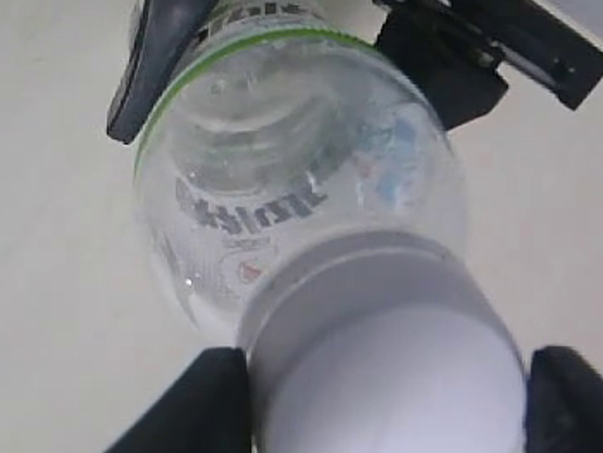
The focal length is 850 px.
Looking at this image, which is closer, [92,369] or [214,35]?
[214,35]

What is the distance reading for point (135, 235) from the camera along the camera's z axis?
1.109 feet

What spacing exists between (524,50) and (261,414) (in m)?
0.16

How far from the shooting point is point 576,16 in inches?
6.01

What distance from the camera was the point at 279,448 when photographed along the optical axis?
3.55 inches

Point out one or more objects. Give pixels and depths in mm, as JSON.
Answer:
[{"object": "cap", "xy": [383, 424], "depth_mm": 109}]

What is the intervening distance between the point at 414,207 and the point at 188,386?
0.06 meters

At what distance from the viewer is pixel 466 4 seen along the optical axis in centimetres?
21.9

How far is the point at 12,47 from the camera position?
30.0 centimetres

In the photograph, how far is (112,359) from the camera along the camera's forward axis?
1.158 ft

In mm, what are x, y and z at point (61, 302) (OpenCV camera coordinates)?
(-91, 28, 337)

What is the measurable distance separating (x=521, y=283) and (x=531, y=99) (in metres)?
0.09

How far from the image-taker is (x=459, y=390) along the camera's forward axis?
0.332 ft

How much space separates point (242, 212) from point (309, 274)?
39mm

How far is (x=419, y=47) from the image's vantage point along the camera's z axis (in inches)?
9.05

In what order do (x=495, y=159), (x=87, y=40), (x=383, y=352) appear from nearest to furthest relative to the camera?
1. (x=383, y=352)
2. (x=87, y=40)
3. (x=495, y=159)

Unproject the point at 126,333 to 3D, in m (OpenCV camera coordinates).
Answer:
(-0.069, 0.042, 0.351)

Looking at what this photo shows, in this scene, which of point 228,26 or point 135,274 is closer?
point 228,26
